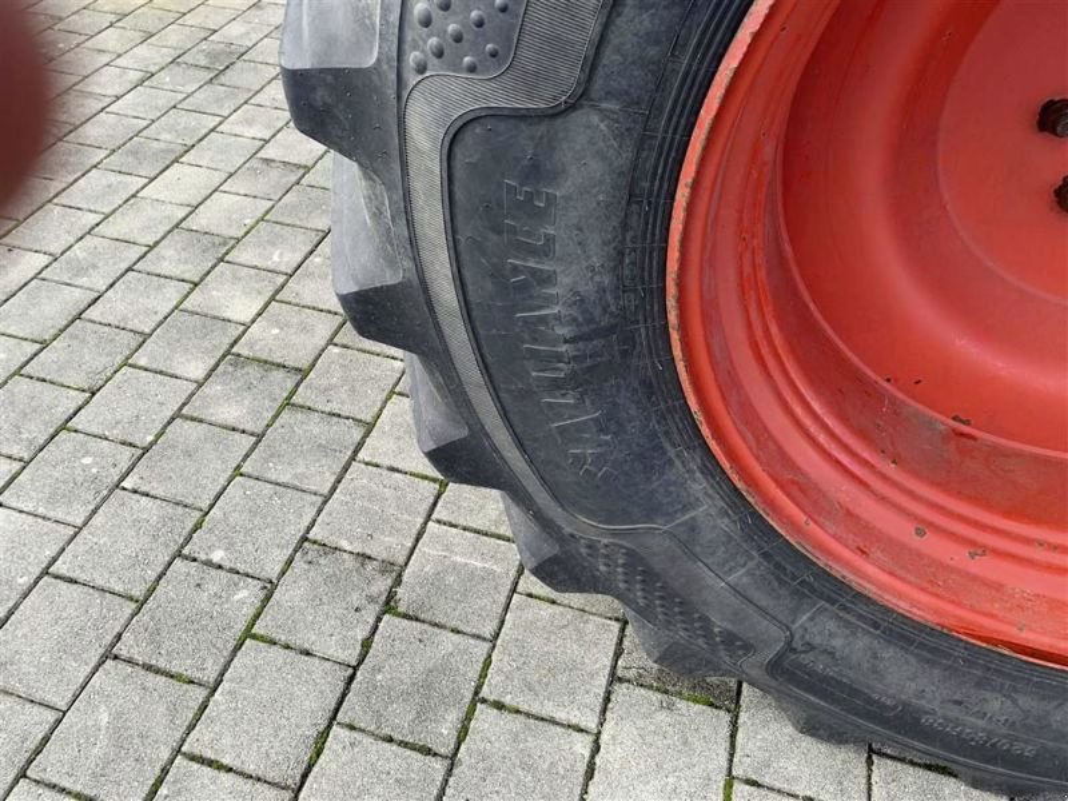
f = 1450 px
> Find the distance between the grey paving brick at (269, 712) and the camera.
5.5 ft
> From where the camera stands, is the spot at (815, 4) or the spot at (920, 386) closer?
the spot at (815, 4)
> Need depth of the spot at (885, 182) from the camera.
4.4 ft
